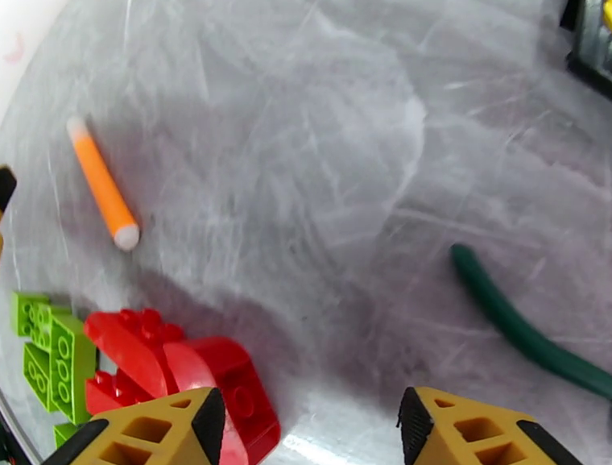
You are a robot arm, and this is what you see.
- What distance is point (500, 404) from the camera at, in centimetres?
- around 10.4 cm
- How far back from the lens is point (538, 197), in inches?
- around 4.4 in
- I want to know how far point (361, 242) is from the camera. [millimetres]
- around 133 mm
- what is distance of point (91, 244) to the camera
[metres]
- around 0.184 m
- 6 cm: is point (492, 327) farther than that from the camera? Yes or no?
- yes
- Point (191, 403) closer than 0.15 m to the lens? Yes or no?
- yes
